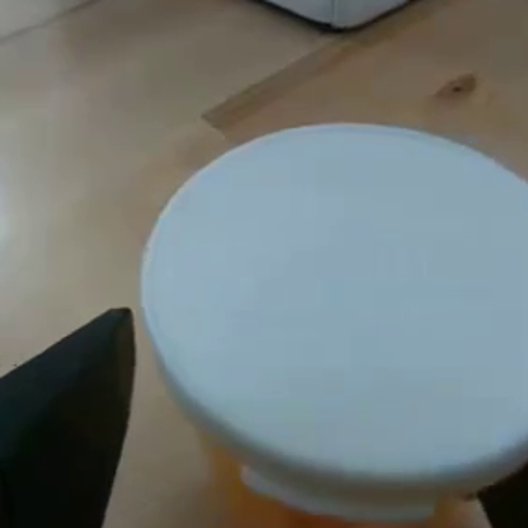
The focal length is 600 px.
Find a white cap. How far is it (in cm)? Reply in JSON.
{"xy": [369, 300], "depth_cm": 6.7}
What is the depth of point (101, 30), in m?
0.238
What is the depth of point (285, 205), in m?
0.076
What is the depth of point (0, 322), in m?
0.146
